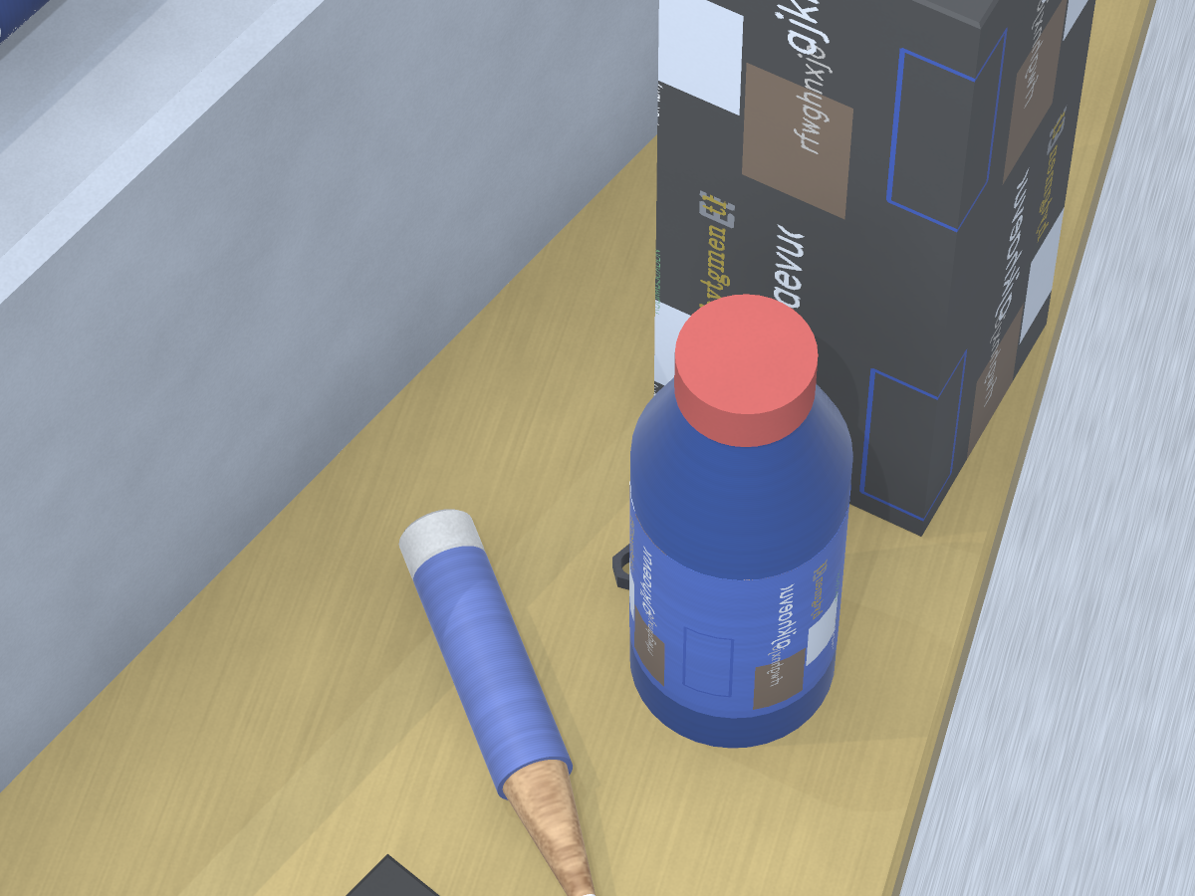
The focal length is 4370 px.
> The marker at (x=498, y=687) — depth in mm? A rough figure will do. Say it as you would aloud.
One thousand four millimetres
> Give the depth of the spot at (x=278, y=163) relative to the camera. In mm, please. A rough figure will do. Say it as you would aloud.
Nine hundred forty-four millimetres
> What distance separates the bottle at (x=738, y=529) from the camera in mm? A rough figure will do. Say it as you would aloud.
Nine hundred thirty-five millimetres
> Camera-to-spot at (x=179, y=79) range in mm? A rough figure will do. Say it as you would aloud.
One thousand one hundred fourteen millimetres
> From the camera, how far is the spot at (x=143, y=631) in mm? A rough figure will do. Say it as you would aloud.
One thousand twenty-five millimetres
